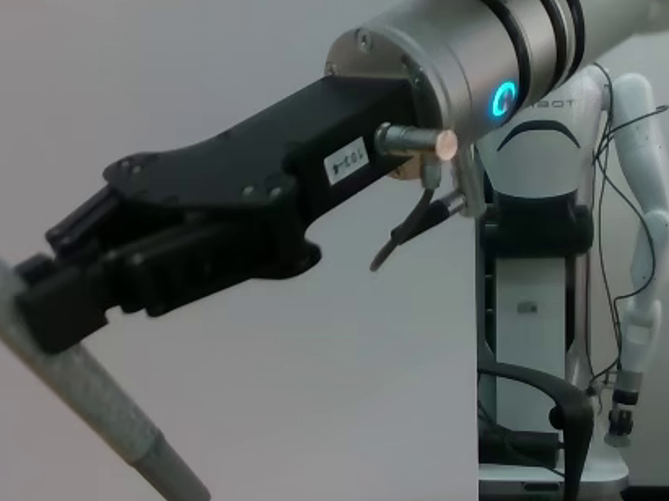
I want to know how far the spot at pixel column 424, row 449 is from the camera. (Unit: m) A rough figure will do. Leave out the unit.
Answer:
0.8
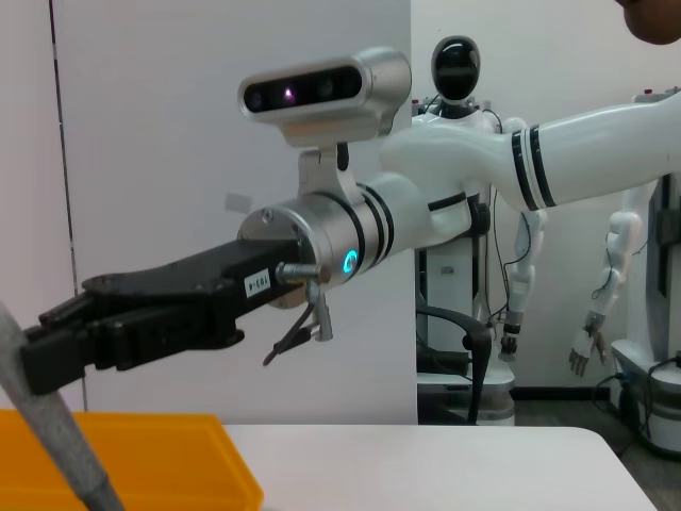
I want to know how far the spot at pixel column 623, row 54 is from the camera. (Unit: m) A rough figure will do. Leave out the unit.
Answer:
2.5
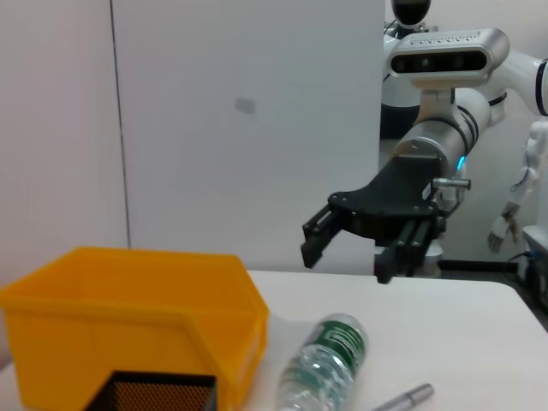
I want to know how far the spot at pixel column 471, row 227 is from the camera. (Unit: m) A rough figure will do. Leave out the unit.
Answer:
2.8
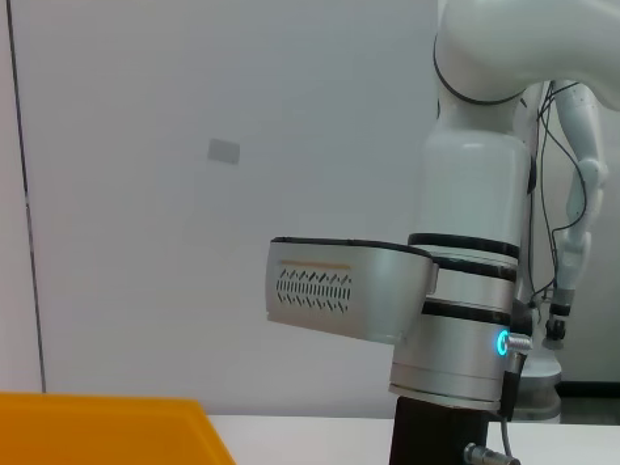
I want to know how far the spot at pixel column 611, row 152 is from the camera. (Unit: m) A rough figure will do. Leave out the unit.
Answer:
2.6
